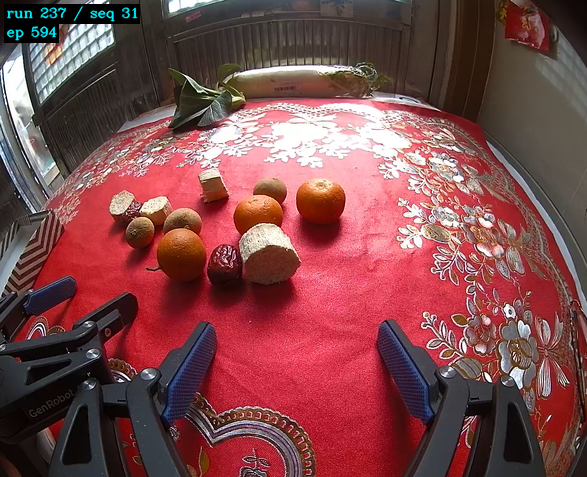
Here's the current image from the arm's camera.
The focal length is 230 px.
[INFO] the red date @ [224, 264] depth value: 5.1 inches.
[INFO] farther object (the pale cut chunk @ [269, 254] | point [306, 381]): The pale cut chunk @ [269, 254].
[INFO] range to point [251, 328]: 4.6 inches.
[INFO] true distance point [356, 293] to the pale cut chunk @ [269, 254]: 2.2 inches.
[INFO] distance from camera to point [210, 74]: 20.5 inches.
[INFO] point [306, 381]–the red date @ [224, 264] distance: 3.0 inches.
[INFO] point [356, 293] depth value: 5.1 inches.
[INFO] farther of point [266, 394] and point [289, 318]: Point [289, 318].
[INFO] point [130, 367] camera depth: 3.9 inches.
